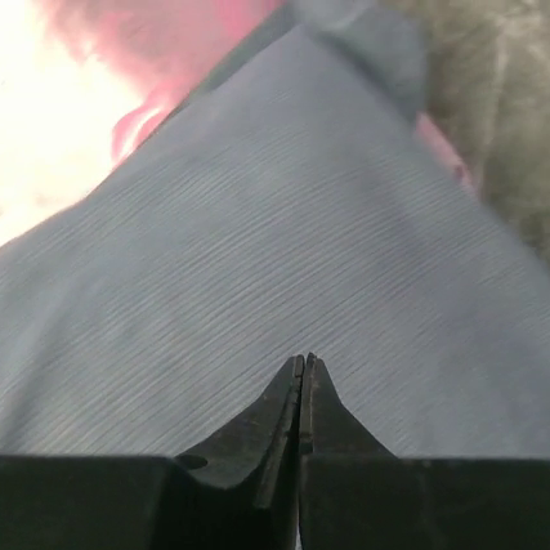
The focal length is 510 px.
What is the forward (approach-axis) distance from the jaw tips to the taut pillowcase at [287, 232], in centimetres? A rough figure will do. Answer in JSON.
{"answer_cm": 10}
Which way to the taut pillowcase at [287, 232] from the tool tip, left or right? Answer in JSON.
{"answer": "left"}
